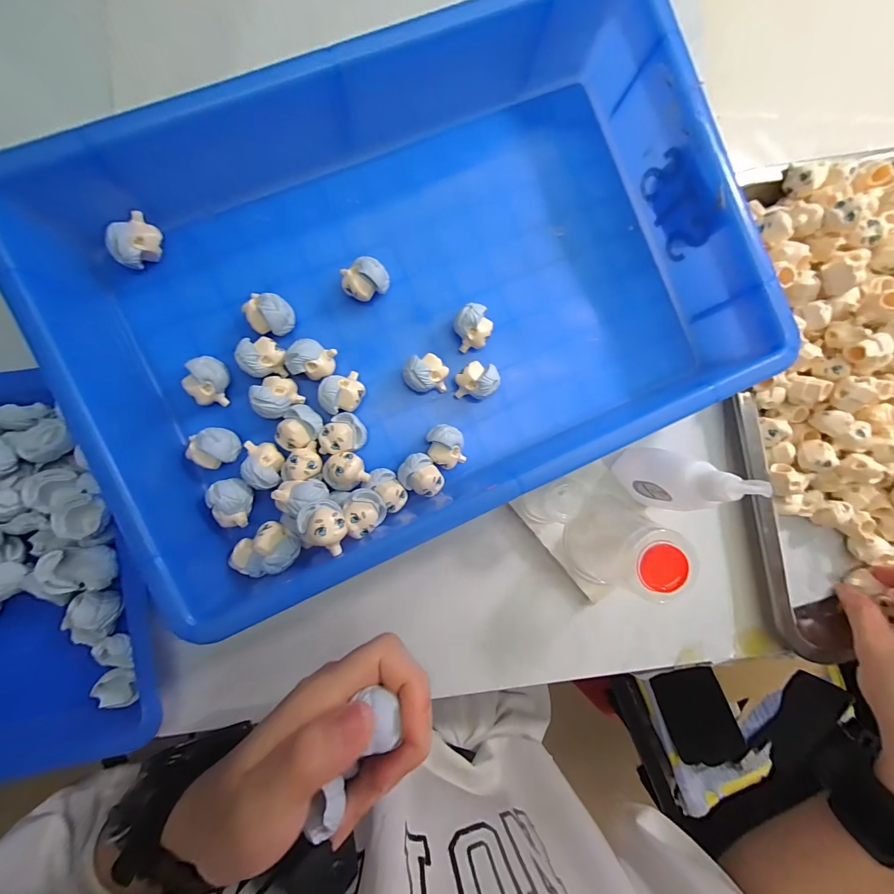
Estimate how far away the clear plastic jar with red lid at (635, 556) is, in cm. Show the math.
Edge pixels: (562, 550), (692, 550)
Actual size: about 8.0 cm
Apparent size = 692 - 562 = 130 px
Focal length: about 380 px
Depth = focal length * actual size / apparent size = 380 * 8.0 / 130 = 23.4 cm
